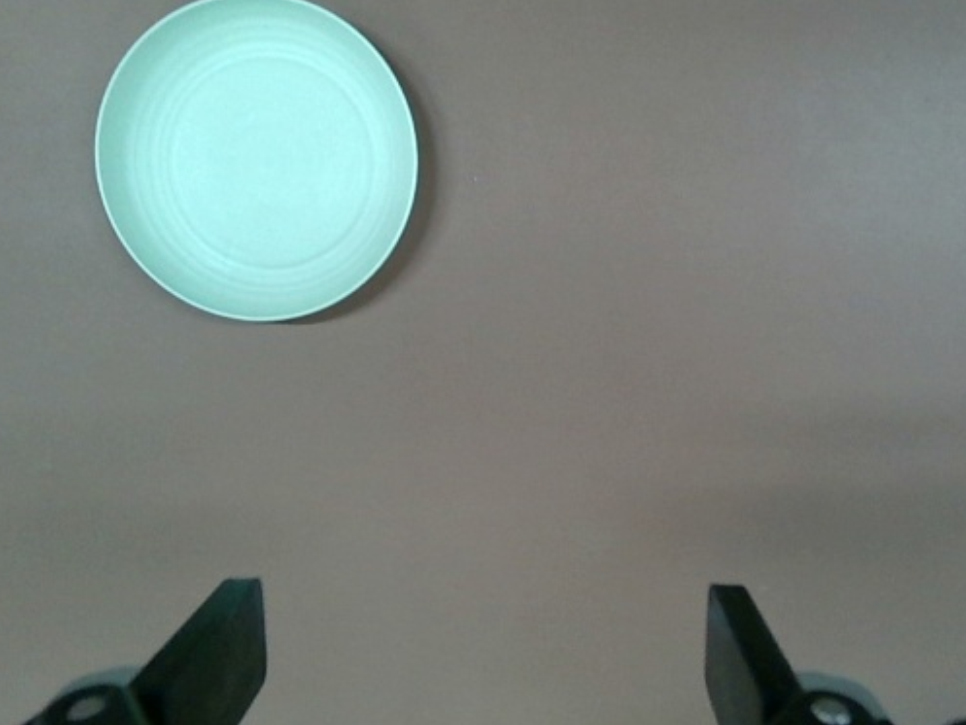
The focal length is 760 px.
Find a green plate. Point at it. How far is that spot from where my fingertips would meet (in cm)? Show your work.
Where the fingertips would meet: pixel (493, 599), depth: about 16.4 cm
Green plate: pixel (259, 138), depth: about 54.5 cm
Forward = object depth - fingertip depth = 54.5 - 16.4 = 38.1 cm
Right of the fingertips: about -19.5 cm
Down from the fingertips: about -19.6 cm
Straight-line distance = sqrt(forward^2 + right^2 + down^2) = sqrt(38.1^2 + (-19.5)^2 + (-19.6)^2) = 47.1 cm
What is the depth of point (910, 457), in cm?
57.1
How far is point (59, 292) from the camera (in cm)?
56.0
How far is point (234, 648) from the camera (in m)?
0.134
